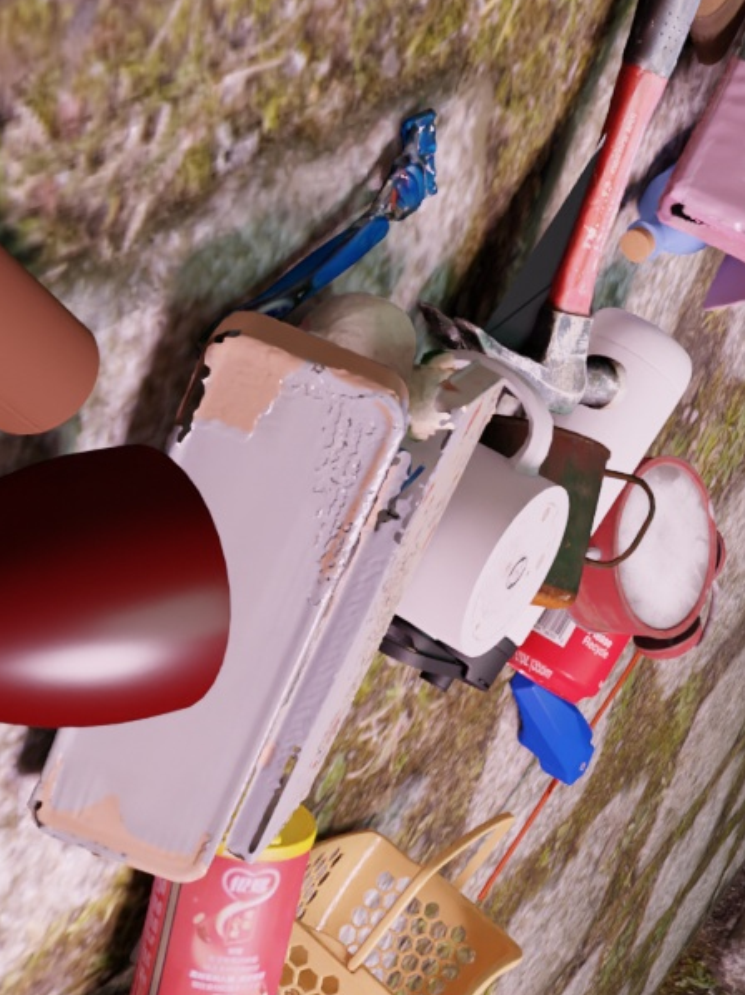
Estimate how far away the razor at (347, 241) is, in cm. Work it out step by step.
Opposite edges: (437, 112), (259, 313)
Physical span across the line of sight ≈ 10.1 cm
Span in the image = √((437 - 259)² + (313 - 112)²) = 268 px
Focal length ≈ 1530 px
Depth = focal length × physical span / span in the image = 1530 × 10.1 / 268 = 57.7 cm
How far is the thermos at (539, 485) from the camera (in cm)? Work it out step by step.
Opposite edges: (494, 337), (440, 686)
Physical span across the line of sight ≈ 19.3 cm
Span in the image = √((494 - 440)² + (686 - 337)²) = 353 px
Depth = focal length × physical span / span in the image = 1530 × 19.3 / 353 = 83.7 cm
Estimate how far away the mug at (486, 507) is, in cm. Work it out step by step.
Opposite edges: (528, 380), (460, 655)
Physical span across the line of sight ≈ 12.4 cm
Span in the image = √((528 - 460)² + (655 - 380)²) = 283 px
Depth = focal length × physical span / span in the image = 1530 × 12.4 / 283 = 67.0 cm
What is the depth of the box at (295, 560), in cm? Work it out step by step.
Opposite edges: (357, 351), (152, 873)
Physical span across the line of sight ≈ 21.4 cm
Span in the image = √((357 - 152)² + (873 - 351)²) = 561 px
Depth = focal length × physical span / span in the image = 1530 × 21.4 / 561 = 58.4 cm
